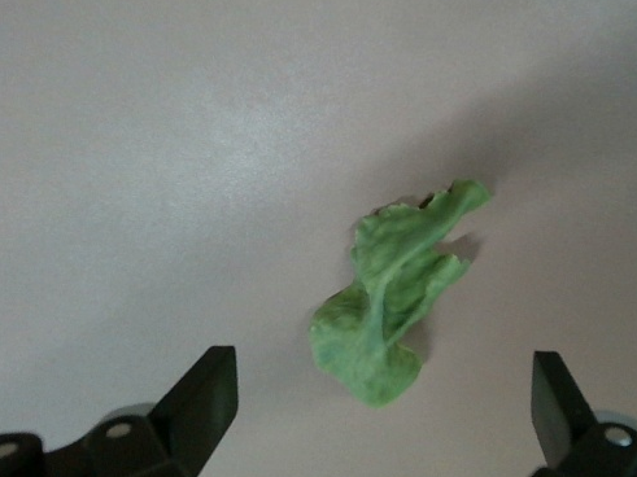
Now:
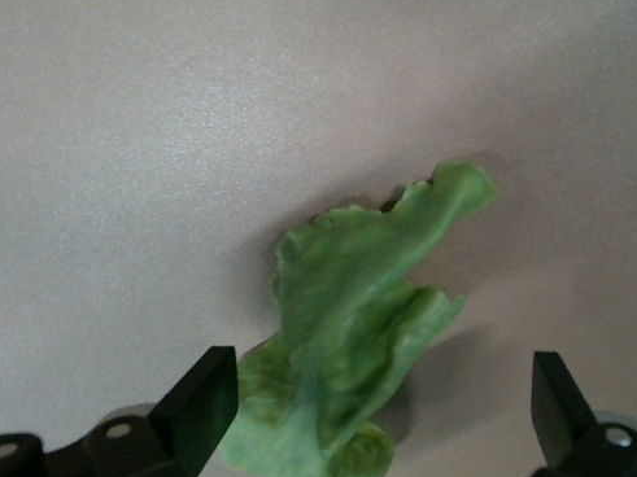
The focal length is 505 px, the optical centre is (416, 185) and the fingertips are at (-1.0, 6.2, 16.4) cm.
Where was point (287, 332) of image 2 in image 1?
[365, 276]
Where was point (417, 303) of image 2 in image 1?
[439, 263]
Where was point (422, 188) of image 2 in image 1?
[444, 194]
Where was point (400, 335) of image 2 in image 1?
[429, 280]
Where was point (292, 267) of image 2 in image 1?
[366, 239]
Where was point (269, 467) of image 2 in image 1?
[351, 357]
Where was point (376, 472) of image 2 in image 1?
[412, 371]
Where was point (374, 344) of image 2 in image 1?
[414, 287]
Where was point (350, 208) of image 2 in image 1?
[401, 205]
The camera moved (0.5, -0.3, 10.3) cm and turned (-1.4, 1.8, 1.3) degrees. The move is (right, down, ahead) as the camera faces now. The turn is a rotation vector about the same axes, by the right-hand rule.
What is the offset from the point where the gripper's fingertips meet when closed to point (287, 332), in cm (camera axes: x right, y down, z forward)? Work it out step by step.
In image 1: (365, 276)
Lens distortion: small
With the camera's turn undone = (365, 276) rotated by (1.4, -1.8, -1.3) degrees = (351, 265)
Disparity in y = 265 - 332 = -67 px
Pixels from centre = 265 - 185 = 80 px
Depth = (focal length · move down - pixels from centre · move ahead) / disparity = (505 · (-0.3) - 80 · 10.3) / (-67) = (-151.5 - 824) / (-67) = -975.5 / (-67) = 14.6 cm
Right of the camera = (x - centre x) · depth / focal length = (287 - 416) · 14.6 / 505 = -3.7 cm
Down from the camera = (y - centre y) · depth / focal length = (332 - 185) · 14.6 / 505 = 4.2 cm
Offset = (right, down, depth) - fingertips = (-3.7, 4.2, 14.6) - (-1.0, 6.2, 16.4) = (-2.7, -2.0, -1.8) cm
Between the fingers? no
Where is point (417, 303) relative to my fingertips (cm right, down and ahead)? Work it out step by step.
In image 1: (439, 263)
Lens distortion: small
With the camera's turn undone = (439, 263) rotated by (1.4, -1.8, -1.3) degrees = (425, 250)
Disparity in y = 250 - 303 = -53 px
Pixels from centre = 250 - 185 = 65 px
Depth = (focal length · move down - pixels from centre · move ahead) / disparity = (505 · (-0.3) - 65 · 10.3) / (-53) = (-151.5 - 669.5) / (-53) = -821 / (-53) = 15.5 cm
Right of the camera = (x - centre x) · depth / focal length = (417 - 416) · 15.5 / 505 = 0.0 cm
Down from the camera = (y - centre y) · depth / focal length = (303 - 185) · 15.5 / 505 = 3.6 cm
Offset = (right, down, depth) - fingertips = (0.0, 3.6, 15.5) - (-1.0, 6.2, 16.4) = (1.0, -2.6, -0.9) cm
Between the fingers? no
